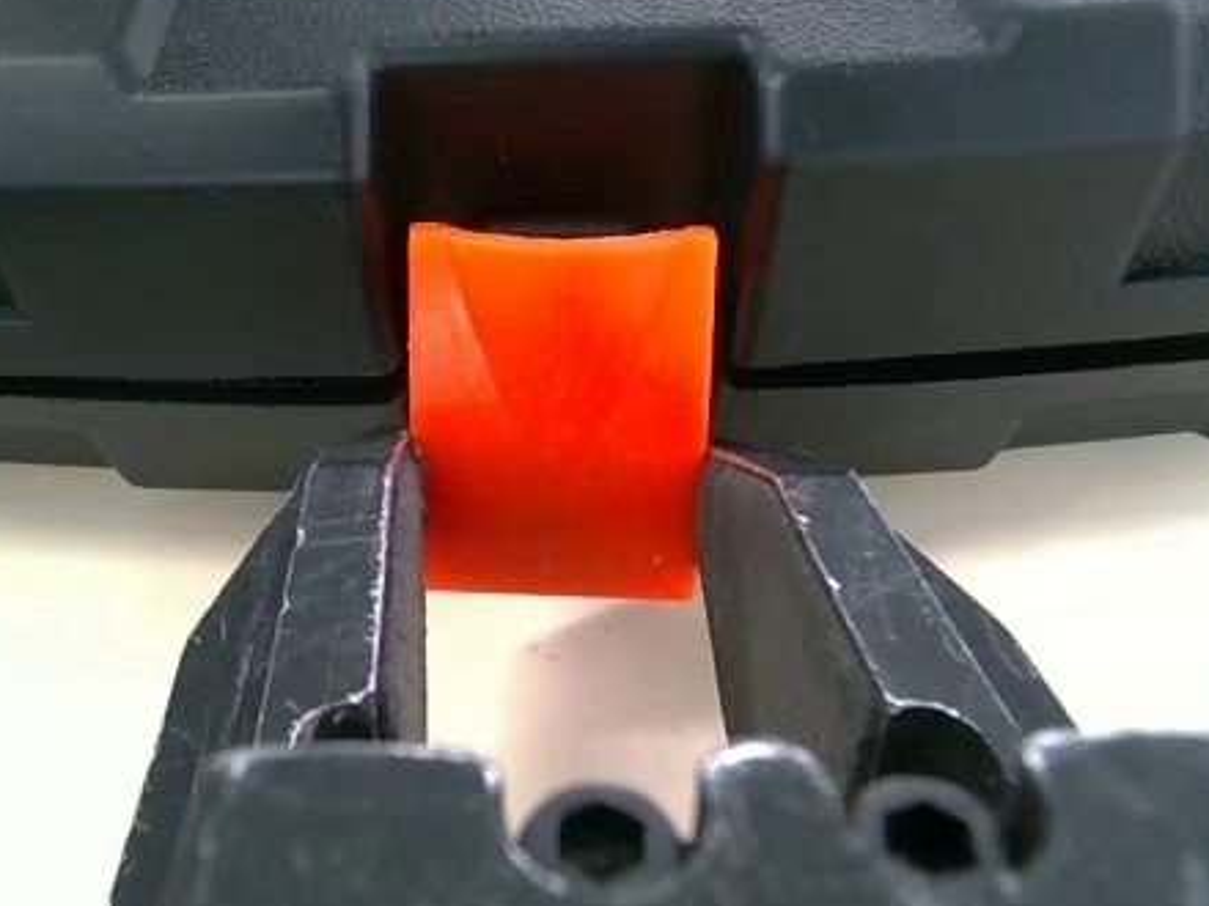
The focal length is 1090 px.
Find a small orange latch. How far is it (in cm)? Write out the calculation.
Location: (559, 352)
Opposite edges: (556, 592), (563, 241)
Size in the image = √((563 − 556)² + (592 − 241)²) = 351 px
Physical size ≈ 3.3 cm
Depth = focal length × physical size / size in the image = 1090 × 3.3 / 351 = 10.2 cm
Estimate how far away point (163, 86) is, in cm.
9.7
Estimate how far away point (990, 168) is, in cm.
9.5
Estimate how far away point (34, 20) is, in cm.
10.3
